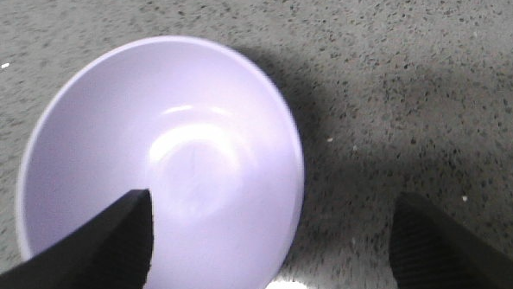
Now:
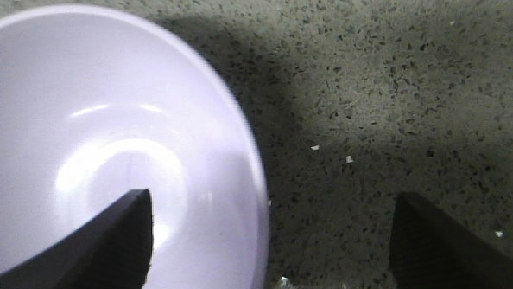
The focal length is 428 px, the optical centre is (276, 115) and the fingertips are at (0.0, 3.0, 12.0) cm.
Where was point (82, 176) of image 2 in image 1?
[160, 157]
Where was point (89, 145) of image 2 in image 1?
[167, 135]
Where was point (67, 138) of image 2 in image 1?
[152, 130]
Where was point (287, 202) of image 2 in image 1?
[310, 179]
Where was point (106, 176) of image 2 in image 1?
[178, 157]
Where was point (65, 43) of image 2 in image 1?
[158, 63]
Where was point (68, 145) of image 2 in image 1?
[152, 135]
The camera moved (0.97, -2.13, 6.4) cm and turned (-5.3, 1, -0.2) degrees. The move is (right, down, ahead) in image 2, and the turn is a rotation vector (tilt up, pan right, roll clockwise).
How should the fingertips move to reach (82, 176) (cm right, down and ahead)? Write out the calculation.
Same point in image 1: (160, 157)
Lens distortion: small
Without the rotation = (160, 157) rotated by (5.3, -1, 0.2) degrees = (152, 117)
Disparity in x = 152 - 82 = 70 px
Pixels from centre = 152 - 276 = -124 px
Depth = (focal length * move right - pixels from centre * move ahead) / disparity = (428 * 0.97 - (-124) * 6.4) / 70 = (415.16 - (-793.6)) / 70 = 1208.76 / 70 = 17.3 cm
Right of the camera = (x - centre x) * depth / focal length = (82 - 276) * 17.3 / 428 = -7.8 cm
Down from the camera = (y - centre y) * depth / focal length = (176 - 115) * 17.3 / 428 = 2.5 cm
Offset = (right, down, depth) - fingertips = (-7.8, 2.5, 17.3) - (0.0, 3.0, 12.0) = (-7.8, -0.5, 5.3) cm
Between the fingers? no
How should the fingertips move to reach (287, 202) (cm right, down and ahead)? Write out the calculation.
Same point in image 1: (310, 179)
Lens distortion: small
Without the rotation = (310, 179) rotated by (5.3, -1, 0.2) degrees = (302, 139)
Disparity in y = 139 - 202 = -63 px
Pixels from centre = 139 - 115 = 24 px
Depth = (focal length * move down - pixels from centre * move ahead) / disparity = (428 * (-2.13) - 24 * 6.4) / (-63) = (-911.64 - 153.6) / (-63) = -1065.24 / (-63) = 16.9 cm
Right of the camera = (x - centre x) * depth / focal length = (287 - 276) * 16.9 / 428 = 0.4 cm
Down from the camera = (y - centre y) * depth / focal length = (202 - 115) * 16.9 / 428 = 3.4 cm
Offset = (right, down, depth) - fingertips = (0.4, 3.4, 16.9) - (0.0, 3.0, 12.0) = (0.4, 0.4, 4.9) cm
Between the fingers? no
